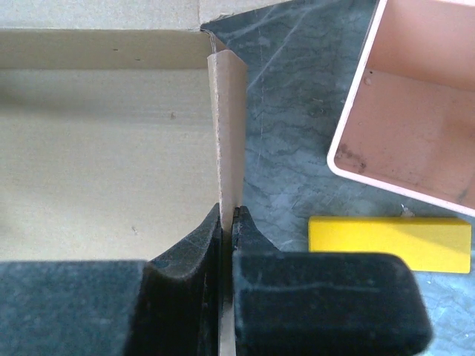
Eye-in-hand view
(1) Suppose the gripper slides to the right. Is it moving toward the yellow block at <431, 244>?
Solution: Yes
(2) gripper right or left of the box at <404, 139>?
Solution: left
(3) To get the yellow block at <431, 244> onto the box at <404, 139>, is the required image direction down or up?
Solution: up
